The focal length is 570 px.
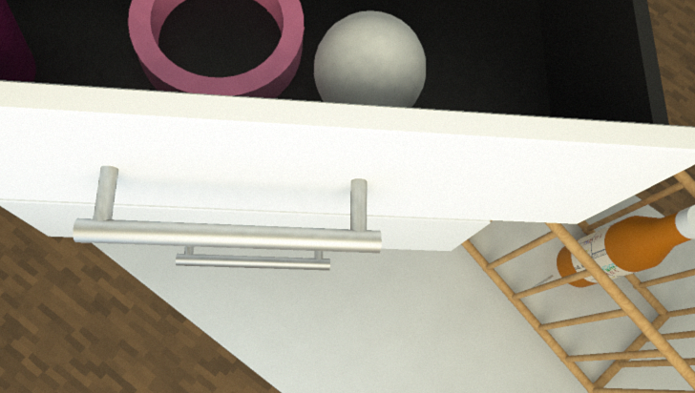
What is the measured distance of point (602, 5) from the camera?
1.023 ft

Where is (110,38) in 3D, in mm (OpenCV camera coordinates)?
(-144, -96, 344)

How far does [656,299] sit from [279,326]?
493mm

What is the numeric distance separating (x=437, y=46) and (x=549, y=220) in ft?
0.437

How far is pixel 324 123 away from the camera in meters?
0.219

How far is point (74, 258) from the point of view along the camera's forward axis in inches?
61.34

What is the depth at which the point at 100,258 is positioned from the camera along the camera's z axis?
1566mm

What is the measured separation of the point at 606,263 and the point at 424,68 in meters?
0.449

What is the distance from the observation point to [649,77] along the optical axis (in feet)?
0.892

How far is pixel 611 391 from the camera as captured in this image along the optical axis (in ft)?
2.152

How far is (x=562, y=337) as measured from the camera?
2.373 feet

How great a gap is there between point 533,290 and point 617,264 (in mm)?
96

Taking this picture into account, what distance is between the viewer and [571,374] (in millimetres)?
710

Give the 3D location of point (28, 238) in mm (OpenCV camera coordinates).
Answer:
(-882, 117, 1558)

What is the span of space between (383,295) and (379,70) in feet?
1.510

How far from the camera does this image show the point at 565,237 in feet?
1.774

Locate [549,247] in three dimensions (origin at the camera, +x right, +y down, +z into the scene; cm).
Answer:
(27.1, 6.9, 75.9)
